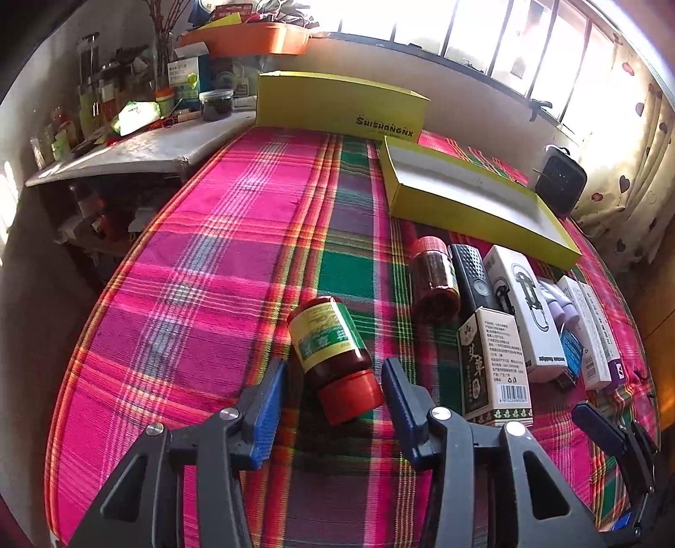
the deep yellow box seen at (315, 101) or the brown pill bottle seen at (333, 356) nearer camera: The brown pill bottle.
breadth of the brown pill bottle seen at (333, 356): 3 cm.
